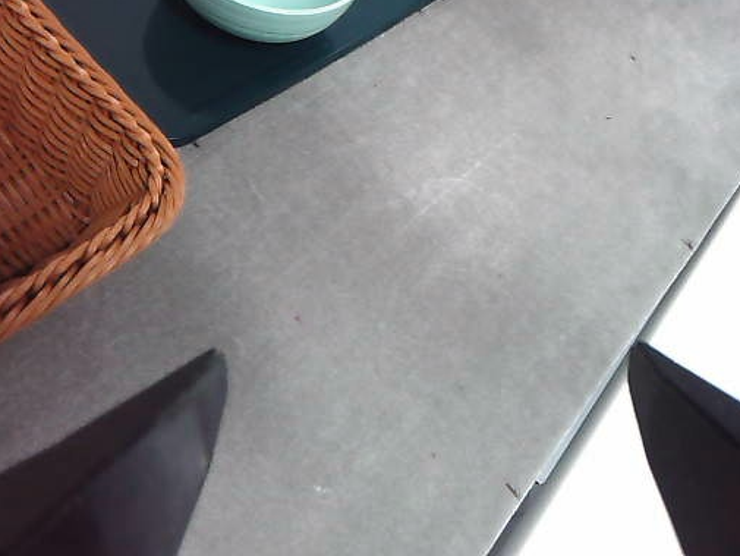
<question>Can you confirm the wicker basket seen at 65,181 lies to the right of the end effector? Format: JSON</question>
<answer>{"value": false}</answer>
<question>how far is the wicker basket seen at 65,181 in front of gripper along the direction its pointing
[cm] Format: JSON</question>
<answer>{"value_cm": 19.5}</answer>
